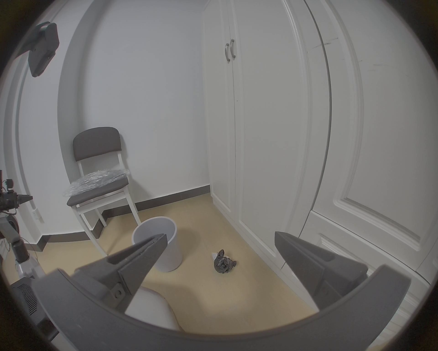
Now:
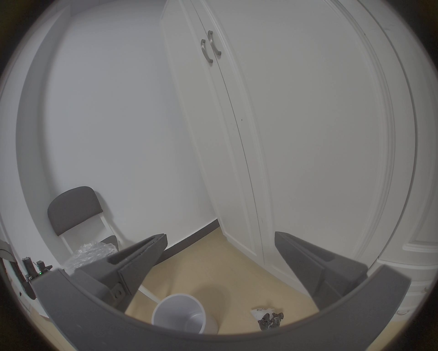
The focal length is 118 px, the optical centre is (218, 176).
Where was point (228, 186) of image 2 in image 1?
[222, 148]
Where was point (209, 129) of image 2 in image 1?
[219, 106]
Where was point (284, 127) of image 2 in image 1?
[256, 108]
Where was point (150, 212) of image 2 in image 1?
[158, 161]
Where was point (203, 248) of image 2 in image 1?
[192, 204]
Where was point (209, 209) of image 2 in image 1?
[206, 175]
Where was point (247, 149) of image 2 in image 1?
[236, 120]
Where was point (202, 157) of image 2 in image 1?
[210, 126]
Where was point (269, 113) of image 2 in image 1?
[250, 99]
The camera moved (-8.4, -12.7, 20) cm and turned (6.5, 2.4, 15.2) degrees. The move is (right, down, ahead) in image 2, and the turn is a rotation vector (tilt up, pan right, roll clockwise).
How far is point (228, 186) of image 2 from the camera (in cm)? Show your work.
Same point in image 1: (222, 148)
Lens distortion: small
Corrected for the turn = (222, 148) rotated by (-6.5, -2.4, -15.2) degrees = (211, 162)
Shift in y = 162 - 186 = -24 px
Pixels from centre = 162 - 176 = -14 px
Depth = (focal length * move down - pixels from centre * move ahead) / shift = (118 * (-12.7) - (-14) * 20) / (-24) = (-1498.6 - (-280)) / (-24) = -1218.6 / (-24) = 50.8 cm
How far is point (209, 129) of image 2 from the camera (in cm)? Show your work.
Same point in image 1: (219, 106)
Lens distortion: too large to triangulate
Depth: about 45.6 cm
